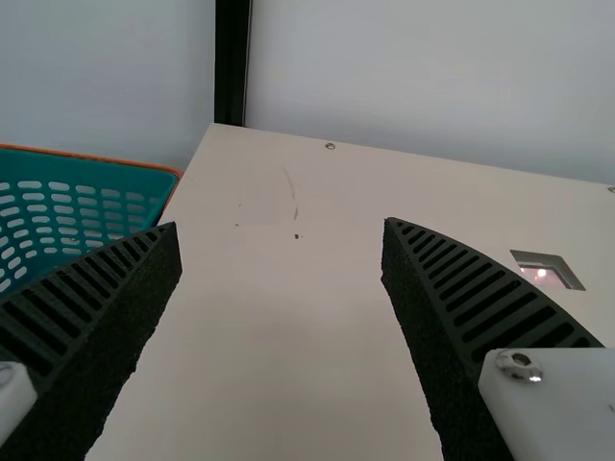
**How much distance separates the camera from the point at (410, 43), in millimeters? Return JSON.**
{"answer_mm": 497}

**Tell me which of the point at (376, 256) and the point at (107, 120) sits nearer to the lens. Return JSON.**
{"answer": "point at (376, 256)"}

**Is distance camera to the point at (153, 275) smaller than 70 mm? Return JSON.**
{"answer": false}

